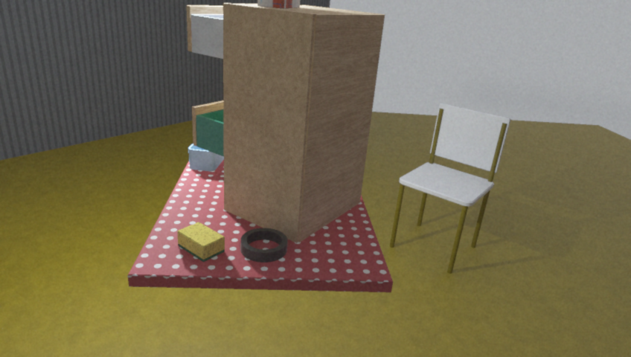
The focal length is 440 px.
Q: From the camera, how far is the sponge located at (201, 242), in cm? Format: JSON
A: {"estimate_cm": 90.0}
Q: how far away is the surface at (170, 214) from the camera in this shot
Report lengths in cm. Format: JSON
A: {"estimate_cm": 107.0}
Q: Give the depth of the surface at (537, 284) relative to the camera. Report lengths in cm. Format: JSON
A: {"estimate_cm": 249.2}
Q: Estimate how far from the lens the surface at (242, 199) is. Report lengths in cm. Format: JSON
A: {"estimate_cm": 106.1}
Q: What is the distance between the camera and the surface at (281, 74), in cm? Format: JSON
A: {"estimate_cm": 88.3}
